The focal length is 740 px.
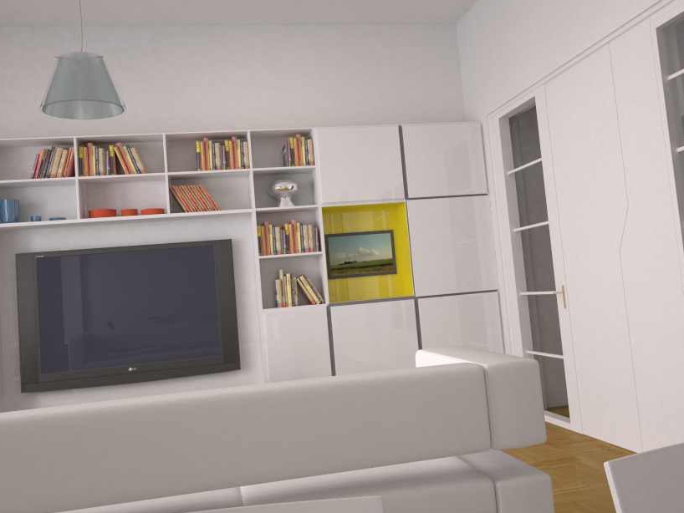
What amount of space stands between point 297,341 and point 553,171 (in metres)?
2.40

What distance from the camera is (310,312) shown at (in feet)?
19.8

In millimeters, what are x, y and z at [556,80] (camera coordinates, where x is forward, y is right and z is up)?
(5010, 1479, 1213)

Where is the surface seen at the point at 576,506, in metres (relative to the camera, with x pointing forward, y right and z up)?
(3.55, 1.11, -1.19)

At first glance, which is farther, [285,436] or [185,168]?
[185,168]

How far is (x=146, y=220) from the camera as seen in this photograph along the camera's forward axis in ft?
19.6

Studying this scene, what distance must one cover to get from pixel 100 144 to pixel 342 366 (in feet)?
8.79

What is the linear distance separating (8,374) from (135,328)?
1001mm

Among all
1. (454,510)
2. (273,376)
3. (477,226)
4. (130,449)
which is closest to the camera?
(130,449)

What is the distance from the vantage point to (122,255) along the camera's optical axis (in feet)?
19.7

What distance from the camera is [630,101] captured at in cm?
417

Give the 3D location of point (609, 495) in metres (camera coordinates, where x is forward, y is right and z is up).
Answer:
(3.66, 1.32, -1.18)

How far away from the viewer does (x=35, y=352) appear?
5844 millimetres

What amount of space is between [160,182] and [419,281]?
2298 mm

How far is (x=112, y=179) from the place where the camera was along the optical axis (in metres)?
5.90

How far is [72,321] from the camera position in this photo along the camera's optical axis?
5.91 meters

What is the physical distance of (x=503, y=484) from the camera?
227 centimetres

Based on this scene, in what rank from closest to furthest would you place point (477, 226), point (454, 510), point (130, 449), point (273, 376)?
point (130, 449)
point (454, 510)
point (273, 376)
point (477, 226)

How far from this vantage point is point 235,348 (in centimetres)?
612

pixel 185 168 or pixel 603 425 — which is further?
pixel 185 168

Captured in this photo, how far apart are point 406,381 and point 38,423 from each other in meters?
1.03

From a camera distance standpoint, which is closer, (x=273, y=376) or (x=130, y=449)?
(x=130, y=449)

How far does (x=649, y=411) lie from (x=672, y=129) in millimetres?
1622
